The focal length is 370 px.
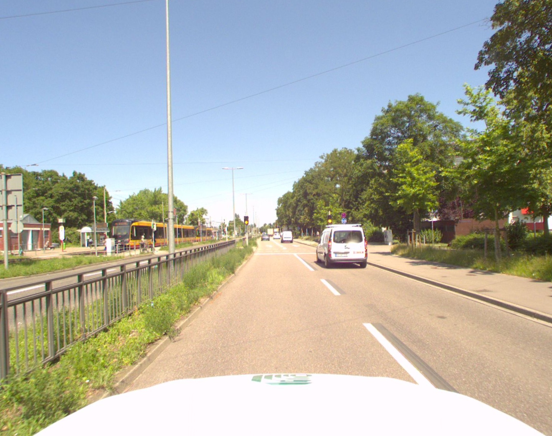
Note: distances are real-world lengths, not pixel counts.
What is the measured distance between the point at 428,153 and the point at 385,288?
2590 cm

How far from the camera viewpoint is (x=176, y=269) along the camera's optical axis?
974 cm

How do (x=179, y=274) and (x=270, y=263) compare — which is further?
(x=270, y=263)

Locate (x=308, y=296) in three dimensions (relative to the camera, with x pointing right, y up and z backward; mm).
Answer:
(771, -1864, -8864)

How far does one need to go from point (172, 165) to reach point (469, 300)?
8463 mm

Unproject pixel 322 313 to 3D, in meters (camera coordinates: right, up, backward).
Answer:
(0.85, -1.75, -6.83)

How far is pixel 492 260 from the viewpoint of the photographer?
40.6 feet

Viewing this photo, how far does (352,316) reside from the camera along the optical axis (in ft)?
21.5

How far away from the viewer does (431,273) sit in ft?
39.7

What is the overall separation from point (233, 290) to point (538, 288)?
7298mm

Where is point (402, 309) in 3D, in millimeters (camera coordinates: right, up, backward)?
(2448, -1755, -7121)

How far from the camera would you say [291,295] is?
892 cm

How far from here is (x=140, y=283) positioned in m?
6.87

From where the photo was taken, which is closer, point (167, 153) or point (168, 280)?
point (168, 280)

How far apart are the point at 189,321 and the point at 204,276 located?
2.38 m

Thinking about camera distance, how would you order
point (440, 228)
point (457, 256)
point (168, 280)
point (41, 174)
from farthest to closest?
point (41, 174) > point (440, 228) > point (457, 256) > point (168, 280)

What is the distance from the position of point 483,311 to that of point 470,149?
8.21m

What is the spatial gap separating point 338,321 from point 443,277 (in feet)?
19.8

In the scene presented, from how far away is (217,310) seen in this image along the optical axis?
7.28 m

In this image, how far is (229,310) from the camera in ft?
24.0

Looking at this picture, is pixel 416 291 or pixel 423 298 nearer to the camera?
pixel 423 298

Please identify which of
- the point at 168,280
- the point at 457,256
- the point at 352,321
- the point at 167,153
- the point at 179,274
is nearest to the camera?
the point at 352,321

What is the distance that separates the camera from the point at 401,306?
744 centimetres
